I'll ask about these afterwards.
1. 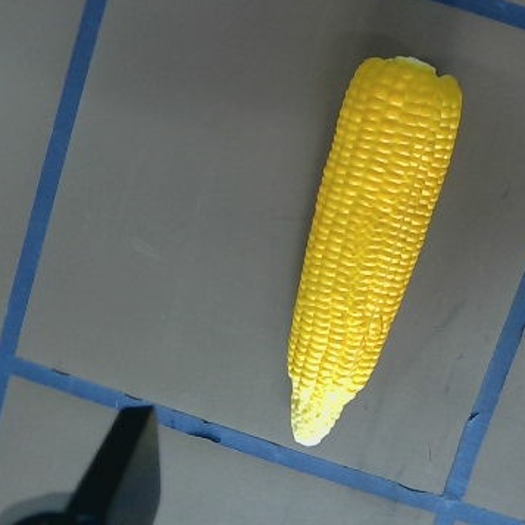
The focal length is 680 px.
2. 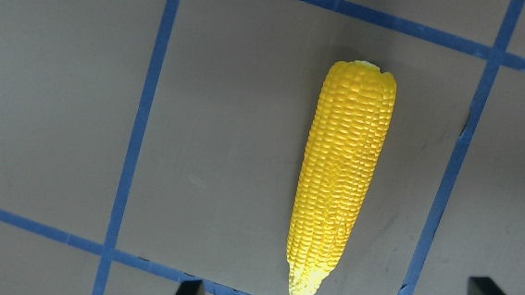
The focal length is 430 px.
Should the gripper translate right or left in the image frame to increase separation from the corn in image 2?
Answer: left
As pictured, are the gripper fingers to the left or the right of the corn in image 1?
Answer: left
